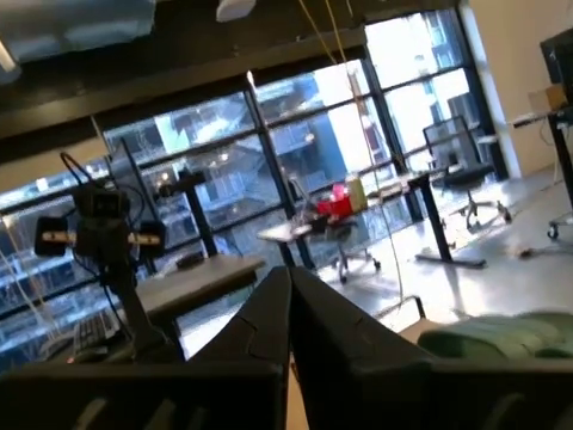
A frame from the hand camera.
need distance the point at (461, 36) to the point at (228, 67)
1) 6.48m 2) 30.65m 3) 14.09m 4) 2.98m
4
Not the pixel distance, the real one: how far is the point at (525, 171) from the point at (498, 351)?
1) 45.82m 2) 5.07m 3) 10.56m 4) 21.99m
2
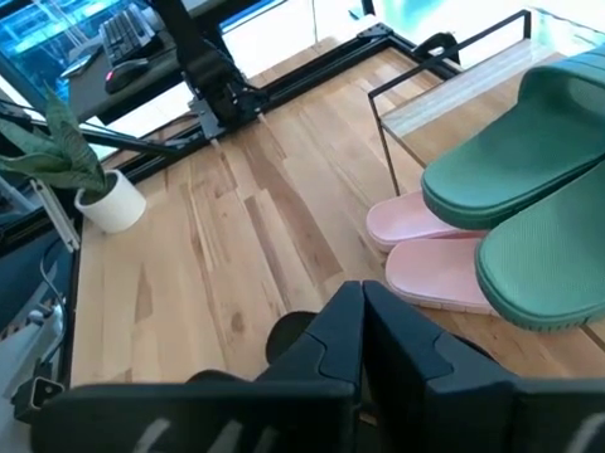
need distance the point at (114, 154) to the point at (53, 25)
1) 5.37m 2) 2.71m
2
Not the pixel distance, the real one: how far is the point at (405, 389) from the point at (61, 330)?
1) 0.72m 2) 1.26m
1
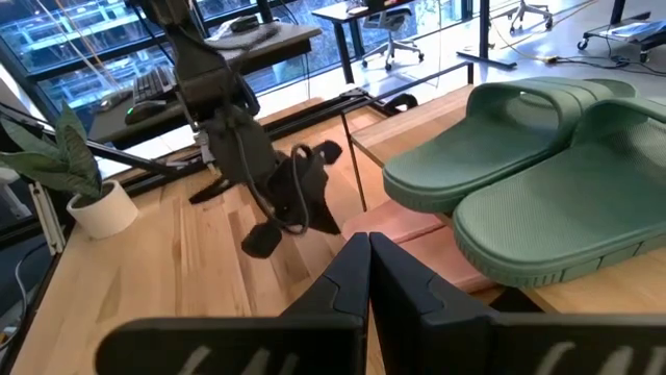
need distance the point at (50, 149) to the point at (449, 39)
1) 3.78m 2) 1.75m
1
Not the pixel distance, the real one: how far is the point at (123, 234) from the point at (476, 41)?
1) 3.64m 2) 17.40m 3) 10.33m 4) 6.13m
1
